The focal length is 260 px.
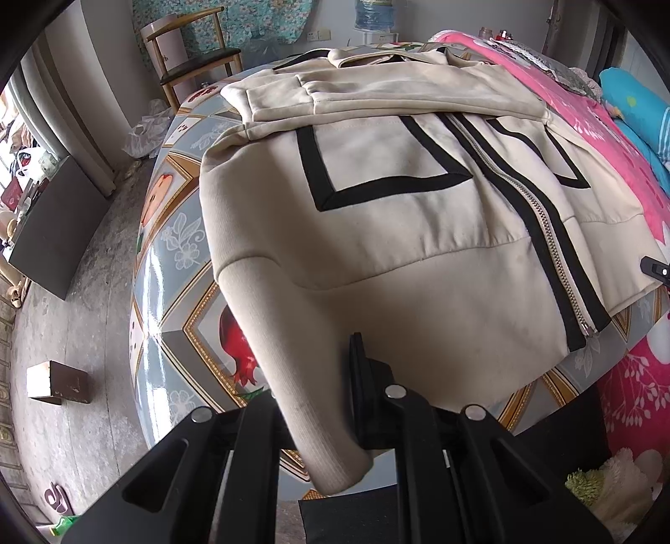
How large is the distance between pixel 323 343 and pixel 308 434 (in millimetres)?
39

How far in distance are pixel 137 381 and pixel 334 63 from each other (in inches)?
17.78

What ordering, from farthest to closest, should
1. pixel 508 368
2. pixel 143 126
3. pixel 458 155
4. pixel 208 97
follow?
pixel 143 126
pixel 208 97
pixel 458 155
pixel 508 368

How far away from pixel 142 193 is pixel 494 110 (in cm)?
132.7

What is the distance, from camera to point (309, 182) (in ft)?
0.562

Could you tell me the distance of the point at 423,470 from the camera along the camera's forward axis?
4.5cm

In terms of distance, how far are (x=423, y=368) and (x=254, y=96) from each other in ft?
1.055

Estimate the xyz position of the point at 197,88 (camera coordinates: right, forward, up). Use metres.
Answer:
(-0.914, 1.168, 1.284)

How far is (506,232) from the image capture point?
14.4 cm

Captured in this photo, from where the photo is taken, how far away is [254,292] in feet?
0.316

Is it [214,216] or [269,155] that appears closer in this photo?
[214,216]

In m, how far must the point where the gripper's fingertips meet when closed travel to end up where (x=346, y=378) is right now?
0.037

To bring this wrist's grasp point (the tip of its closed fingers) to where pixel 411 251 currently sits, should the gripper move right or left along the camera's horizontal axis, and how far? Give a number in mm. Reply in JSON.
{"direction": "right", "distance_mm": 41}

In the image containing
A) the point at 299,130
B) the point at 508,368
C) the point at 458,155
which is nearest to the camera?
the point at 508,368

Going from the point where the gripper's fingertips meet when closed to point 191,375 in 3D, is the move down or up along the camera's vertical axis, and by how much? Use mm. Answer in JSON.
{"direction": "down", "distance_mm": 21}

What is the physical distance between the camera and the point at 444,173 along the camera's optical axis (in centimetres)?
16.7

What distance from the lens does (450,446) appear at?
2.42 inches

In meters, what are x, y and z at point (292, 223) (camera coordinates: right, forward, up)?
(-0.026, 0.151, 0.035)

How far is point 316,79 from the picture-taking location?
0.256 meters

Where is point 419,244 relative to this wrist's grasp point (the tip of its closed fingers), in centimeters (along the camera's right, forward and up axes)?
(4.7, 0.4, 5.5)

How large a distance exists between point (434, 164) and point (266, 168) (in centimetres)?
12.9

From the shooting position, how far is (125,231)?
81.7 centimetres

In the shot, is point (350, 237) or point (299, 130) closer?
point (350, 237)

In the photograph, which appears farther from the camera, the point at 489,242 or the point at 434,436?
the point at 489,242

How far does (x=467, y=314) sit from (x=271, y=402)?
106mm

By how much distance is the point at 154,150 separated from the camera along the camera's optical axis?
1032 mm

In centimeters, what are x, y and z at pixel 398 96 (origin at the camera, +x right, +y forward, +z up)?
(6.9, 22.1, 20.2)
